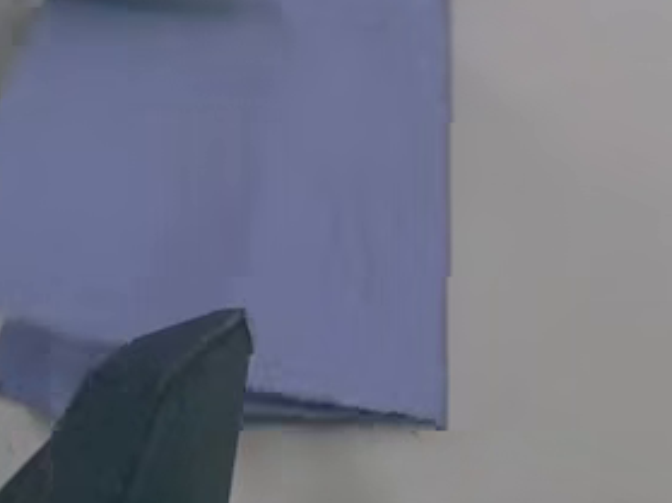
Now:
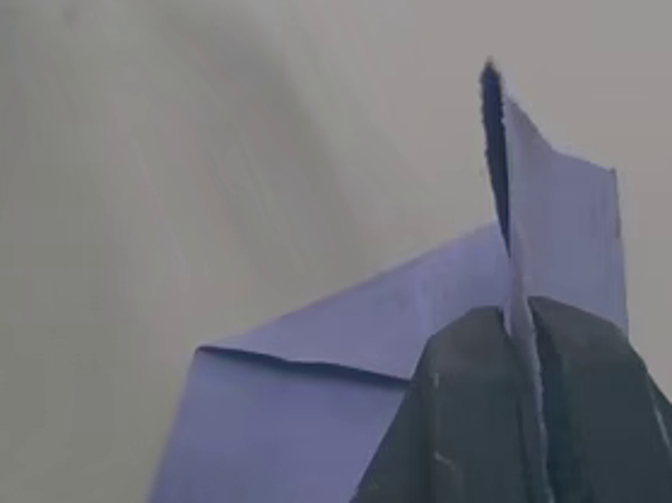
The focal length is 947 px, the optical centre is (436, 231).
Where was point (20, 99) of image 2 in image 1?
out of view
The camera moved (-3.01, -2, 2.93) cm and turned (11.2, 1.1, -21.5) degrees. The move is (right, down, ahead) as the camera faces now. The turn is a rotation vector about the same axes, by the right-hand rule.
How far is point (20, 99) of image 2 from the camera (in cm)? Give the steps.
In image 1: out of view, so can't triangulate
Depth ≈ 19.1 cm
